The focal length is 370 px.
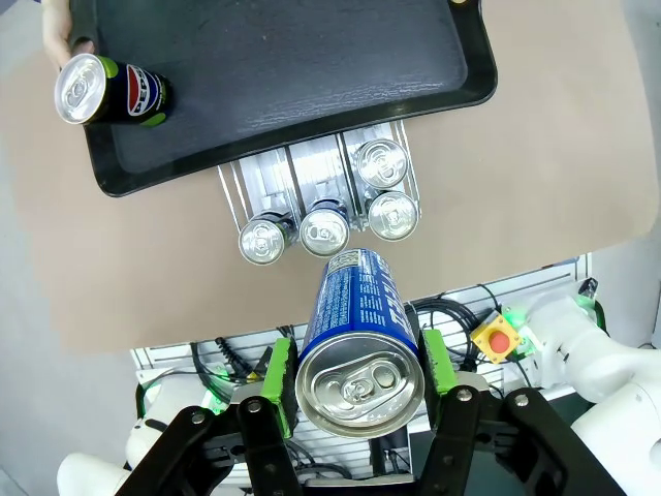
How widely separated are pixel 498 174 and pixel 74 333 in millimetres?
806

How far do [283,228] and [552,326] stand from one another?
542 mm

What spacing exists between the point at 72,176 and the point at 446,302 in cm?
73.4

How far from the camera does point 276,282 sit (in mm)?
557

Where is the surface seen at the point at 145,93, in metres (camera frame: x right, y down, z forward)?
(-0.236, -0.212, 0.384)

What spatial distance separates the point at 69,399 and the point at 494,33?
193.2 centimetres

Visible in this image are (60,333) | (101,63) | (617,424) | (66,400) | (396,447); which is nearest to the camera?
(101,63)

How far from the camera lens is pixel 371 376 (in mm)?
136

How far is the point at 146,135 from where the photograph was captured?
0.48 metres

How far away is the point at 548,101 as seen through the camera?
460 mm

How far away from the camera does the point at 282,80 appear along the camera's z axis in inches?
18.10

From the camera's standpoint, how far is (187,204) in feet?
1.73

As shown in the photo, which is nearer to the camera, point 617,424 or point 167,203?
point 617,424

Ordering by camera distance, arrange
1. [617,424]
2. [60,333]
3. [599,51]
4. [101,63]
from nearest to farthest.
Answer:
1. [101,63]
2. [617,424]
3. [599,51]
4. [60,333]

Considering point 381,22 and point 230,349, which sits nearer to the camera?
point 381,22

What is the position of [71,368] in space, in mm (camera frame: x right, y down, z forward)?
(-1117, 431, 1253)

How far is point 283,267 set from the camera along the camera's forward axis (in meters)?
0.55

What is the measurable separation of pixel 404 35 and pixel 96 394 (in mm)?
1640

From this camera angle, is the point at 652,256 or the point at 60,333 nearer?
the point at 60,333

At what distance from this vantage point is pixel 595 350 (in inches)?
19.91

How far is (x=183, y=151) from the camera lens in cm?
49.1

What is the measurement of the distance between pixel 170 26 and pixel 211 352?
2.072 ft

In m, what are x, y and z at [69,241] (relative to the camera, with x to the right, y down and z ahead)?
(-0.481, -0.044, 0.551)
